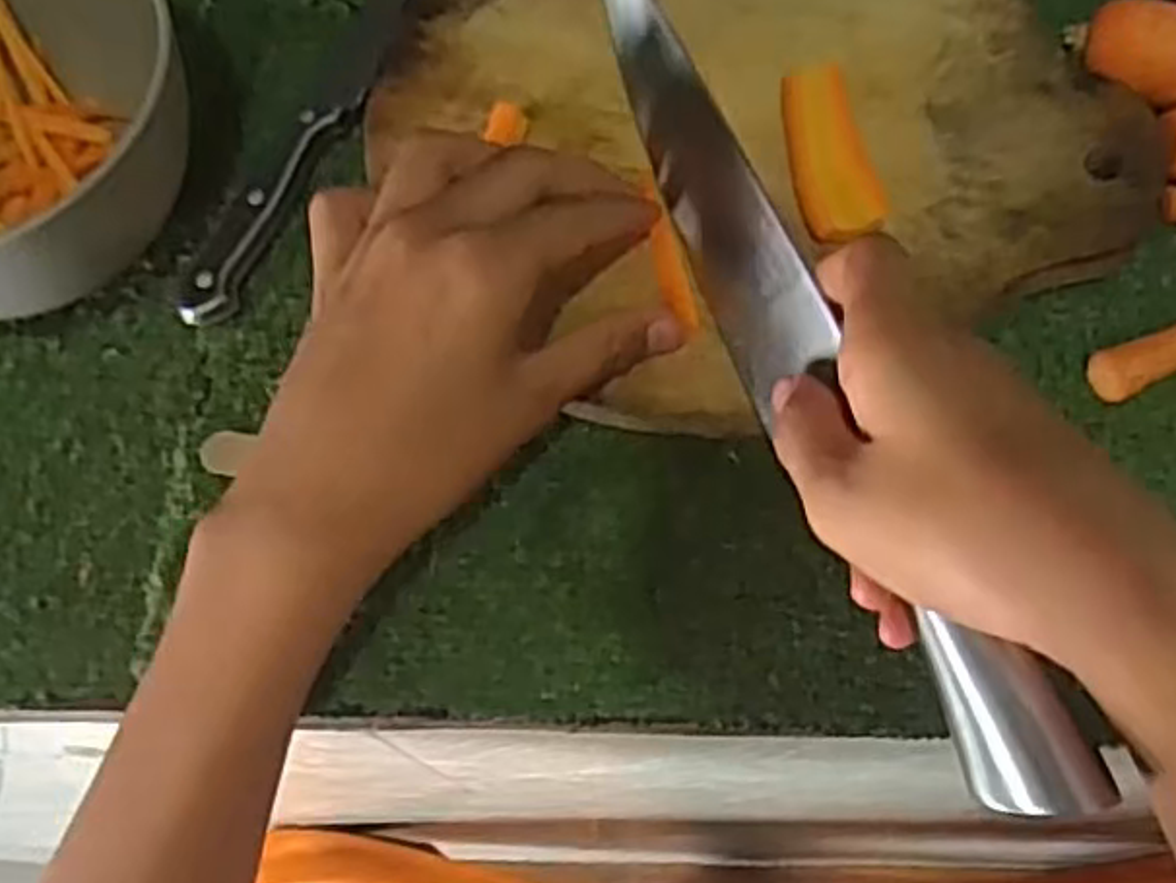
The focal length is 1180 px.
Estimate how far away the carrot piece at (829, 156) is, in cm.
39.5
